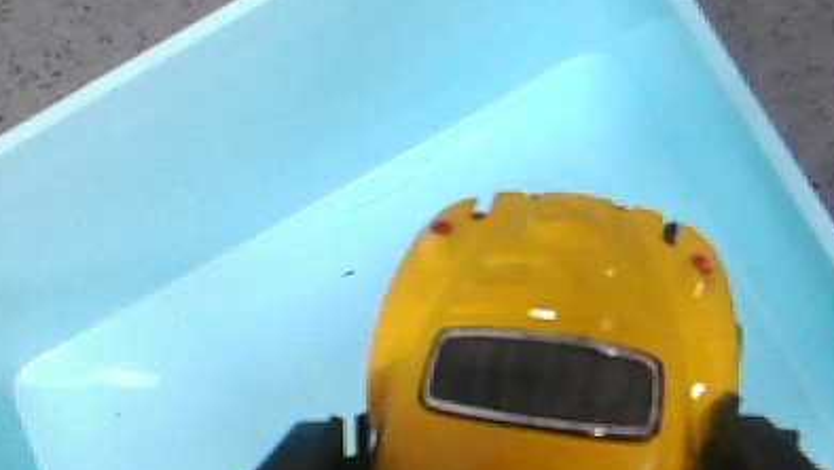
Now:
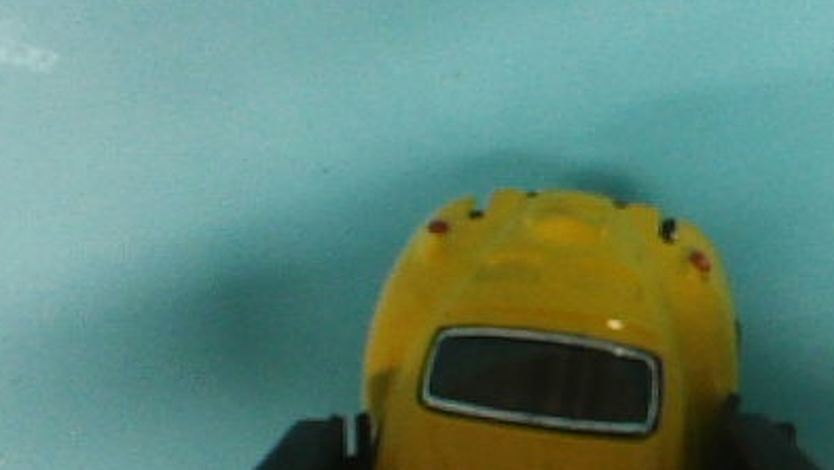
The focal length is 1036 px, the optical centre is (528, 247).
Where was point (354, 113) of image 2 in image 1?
[314, 371]
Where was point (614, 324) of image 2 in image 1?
moved
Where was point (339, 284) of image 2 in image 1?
hidden
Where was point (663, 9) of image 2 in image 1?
hidden
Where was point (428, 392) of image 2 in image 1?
moved
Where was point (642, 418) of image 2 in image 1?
moved
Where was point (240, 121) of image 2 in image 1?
[255, 390]
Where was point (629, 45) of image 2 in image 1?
hidden
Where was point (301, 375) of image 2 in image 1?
out of view
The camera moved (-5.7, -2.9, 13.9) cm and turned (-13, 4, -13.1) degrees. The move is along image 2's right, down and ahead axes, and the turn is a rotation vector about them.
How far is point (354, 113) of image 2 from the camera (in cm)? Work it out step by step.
Same point in image 1: (314, 371)
Lens distortion: small
Without the rotation = (314, 371) rotated by (13, -4, 13.1) degrees = (241, 76)
Shift in x = 241 − 354 = -113 px
Pixels from centre = 241 − 528 = -287 px
Depth = (focal length × move right − pixels from centre × move ahead) ÷ shift = (1036 × (-5.7) − (-287) × 13.9) ÷ (-113) = (-5905.2 − (-3989.3)) ÷ (-113) = -1915.9 ÷ (-113) = 17.0 cm
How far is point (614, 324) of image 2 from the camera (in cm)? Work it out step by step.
Same point in image 1: it moved, so can't triangulate
Depth by eye ≈ 11.4 cm
